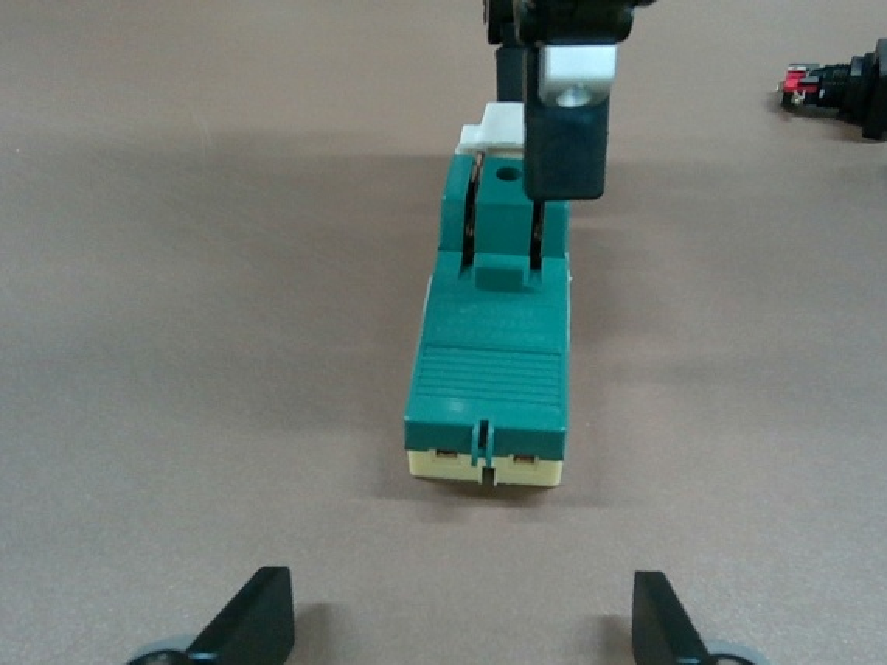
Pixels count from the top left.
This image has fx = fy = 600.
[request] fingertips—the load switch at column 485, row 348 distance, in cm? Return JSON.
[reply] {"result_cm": 7.2}
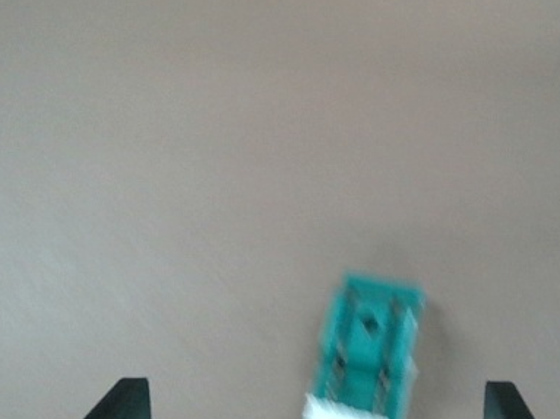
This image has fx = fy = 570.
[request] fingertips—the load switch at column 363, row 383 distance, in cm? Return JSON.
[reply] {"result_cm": 10.6}
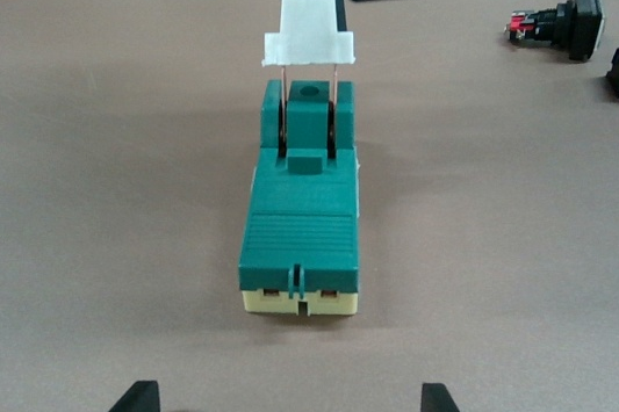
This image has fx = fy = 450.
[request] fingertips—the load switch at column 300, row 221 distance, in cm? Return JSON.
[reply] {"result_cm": 7.0}
